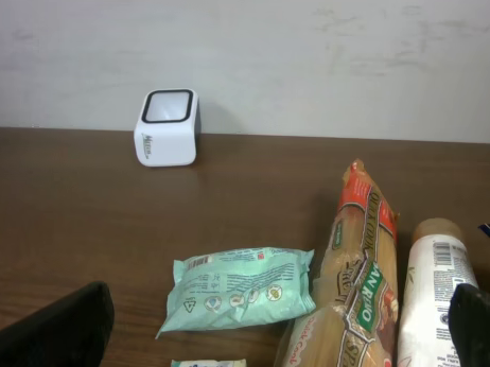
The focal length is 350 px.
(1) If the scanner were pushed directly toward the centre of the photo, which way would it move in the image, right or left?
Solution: Right.
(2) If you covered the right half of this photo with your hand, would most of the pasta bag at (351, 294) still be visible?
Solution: No.
